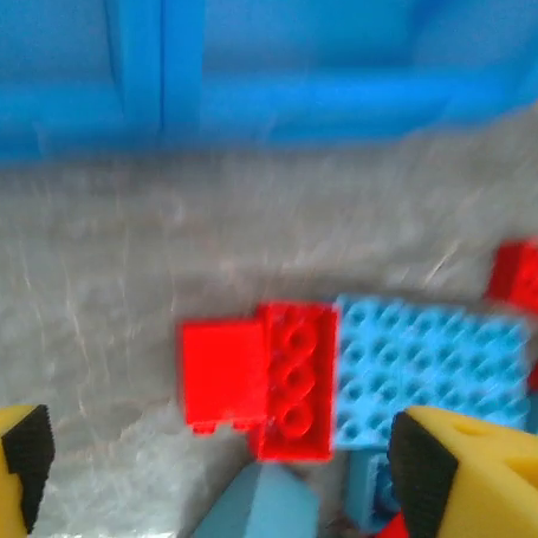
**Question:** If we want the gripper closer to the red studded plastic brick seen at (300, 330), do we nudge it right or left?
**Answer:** right

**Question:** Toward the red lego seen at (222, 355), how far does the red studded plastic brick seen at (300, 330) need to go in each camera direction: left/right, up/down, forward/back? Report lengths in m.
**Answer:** left by 0.034 m, down by 0.007 m, back by 0.018 m

